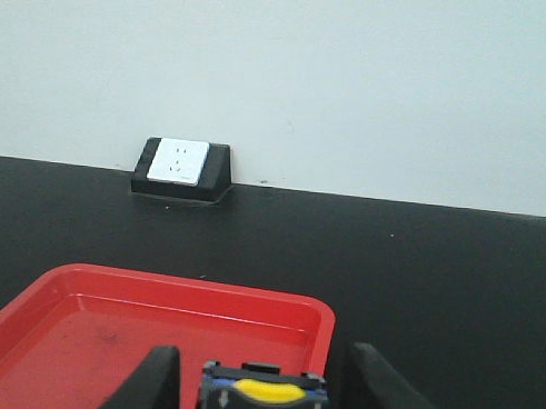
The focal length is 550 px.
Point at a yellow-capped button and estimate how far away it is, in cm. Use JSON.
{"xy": [275, 393], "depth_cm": 10.9}
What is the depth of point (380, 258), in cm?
73.5
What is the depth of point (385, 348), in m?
0.568
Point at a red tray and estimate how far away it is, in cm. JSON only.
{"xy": [47, 360], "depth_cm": 54.3}
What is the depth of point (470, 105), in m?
0.810
